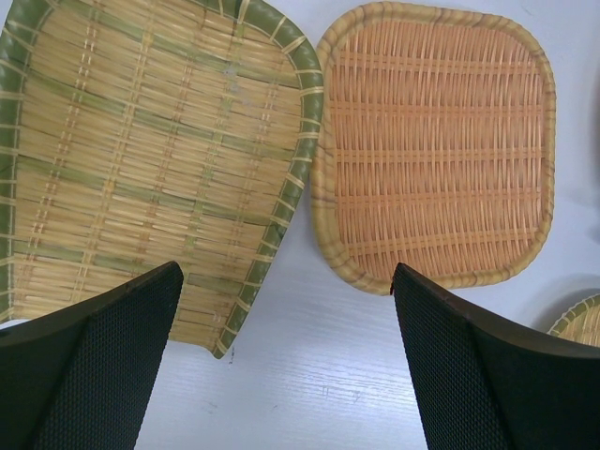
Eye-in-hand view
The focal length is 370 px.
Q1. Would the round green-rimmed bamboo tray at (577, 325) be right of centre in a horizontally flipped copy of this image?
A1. no

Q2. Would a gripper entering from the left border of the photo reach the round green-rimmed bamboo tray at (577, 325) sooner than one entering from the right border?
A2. no

